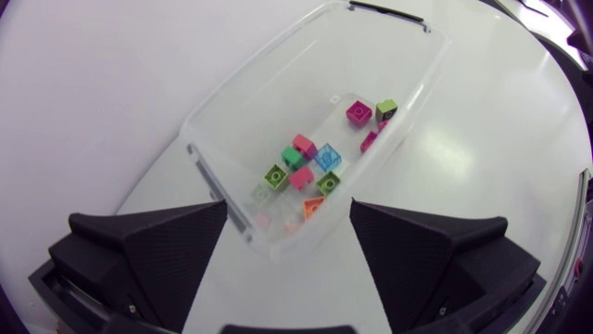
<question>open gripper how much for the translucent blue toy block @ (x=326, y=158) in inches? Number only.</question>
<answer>1.4</answer>
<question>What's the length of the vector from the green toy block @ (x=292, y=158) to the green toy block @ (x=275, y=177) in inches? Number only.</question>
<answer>1.7</answer>
